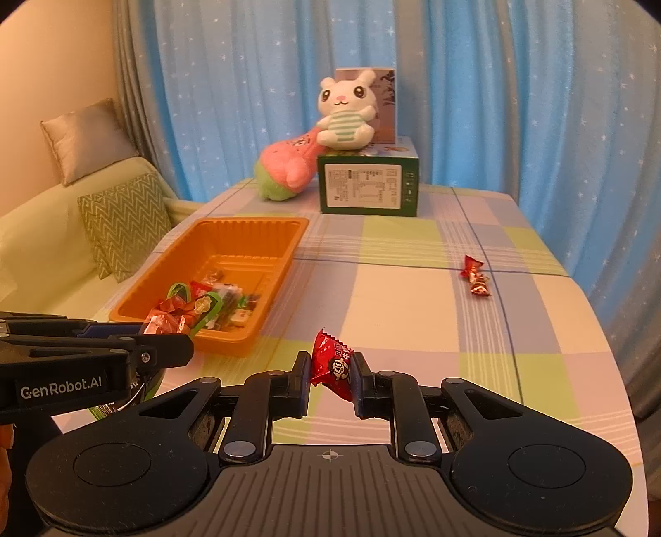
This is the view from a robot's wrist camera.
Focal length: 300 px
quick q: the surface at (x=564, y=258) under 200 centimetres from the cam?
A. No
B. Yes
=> B. Yes
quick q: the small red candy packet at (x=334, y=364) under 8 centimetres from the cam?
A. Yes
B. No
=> B. No
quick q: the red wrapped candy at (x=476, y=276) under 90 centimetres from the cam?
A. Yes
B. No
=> A. Yes
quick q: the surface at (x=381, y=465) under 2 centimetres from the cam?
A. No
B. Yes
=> A. No
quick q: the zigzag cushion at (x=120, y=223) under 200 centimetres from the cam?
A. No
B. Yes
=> B. Yes
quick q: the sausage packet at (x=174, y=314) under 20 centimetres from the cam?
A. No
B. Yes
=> B. Yes
